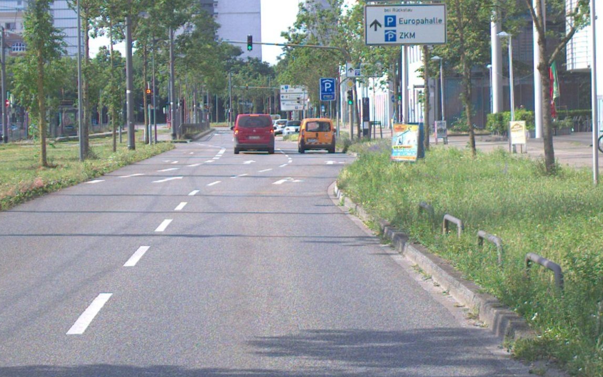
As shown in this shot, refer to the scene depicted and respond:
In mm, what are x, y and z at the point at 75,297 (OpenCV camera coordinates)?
(-1979, 945, 15782)

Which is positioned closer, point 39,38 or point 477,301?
point 477,301

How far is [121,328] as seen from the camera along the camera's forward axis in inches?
532

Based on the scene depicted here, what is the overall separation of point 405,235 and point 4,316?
9190mm

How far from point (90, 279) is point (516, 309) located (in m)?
5.44

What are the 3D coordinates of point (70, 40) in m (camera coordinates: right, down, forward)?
(-6.37, -4.05, 49.65)

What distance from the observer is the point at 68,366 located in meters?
11.3

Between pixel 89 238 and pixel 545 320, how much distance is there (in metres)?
11.9

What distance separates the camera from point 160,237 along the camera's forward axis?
23845 mm

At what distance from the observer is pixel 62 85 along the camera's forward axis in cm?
4982

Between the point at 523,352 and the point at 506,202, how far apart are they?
1425 cm

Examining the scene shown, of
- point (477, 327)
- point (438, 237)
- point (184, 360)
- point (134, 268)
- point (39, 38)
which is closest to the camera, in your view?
point (184, 360)

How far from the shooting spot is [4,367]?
1125 centimetres

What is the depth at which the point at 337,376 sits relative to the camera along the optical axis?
11.0m

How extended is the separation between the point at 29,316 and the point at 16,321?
0.35 meters

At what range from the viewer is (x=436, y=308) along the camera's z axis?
15087 millimetres

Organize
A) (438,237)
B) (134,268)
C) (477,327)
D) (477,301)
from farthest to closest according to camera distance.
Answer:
(438,237), (134,268), (477,301), (477,327)

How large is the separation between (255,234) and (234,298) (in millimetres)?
8957

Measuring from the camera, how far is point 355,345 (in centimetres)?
1261

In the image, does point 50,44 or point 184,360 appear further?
point 50,44

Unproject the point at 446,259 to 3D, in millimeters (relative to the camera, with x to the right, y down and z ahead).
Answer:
(1481, 717, 18455)

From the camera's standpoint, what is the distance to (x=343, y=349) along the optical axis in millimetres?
12496

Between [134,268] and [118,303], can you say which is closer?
[118,303]
